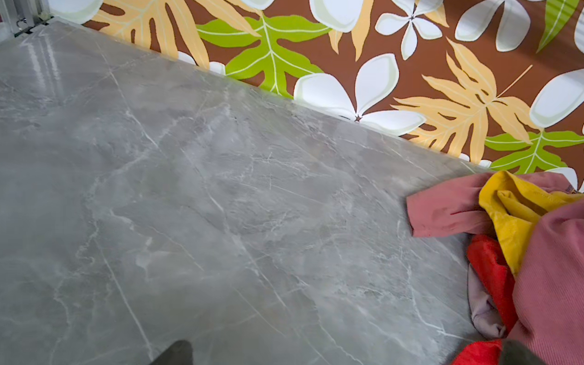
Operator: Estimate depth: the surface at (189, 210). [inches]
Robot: 12.2
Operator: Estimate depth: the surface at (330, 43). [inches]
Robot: 18.1
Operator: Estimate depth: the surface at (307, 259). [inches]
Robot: 11.9
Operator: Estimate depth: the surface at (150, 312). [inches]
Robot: 9.6
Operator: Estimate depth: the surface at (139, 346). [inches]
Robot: 9.0
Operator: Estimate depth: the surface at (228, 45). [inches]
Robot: 19.2
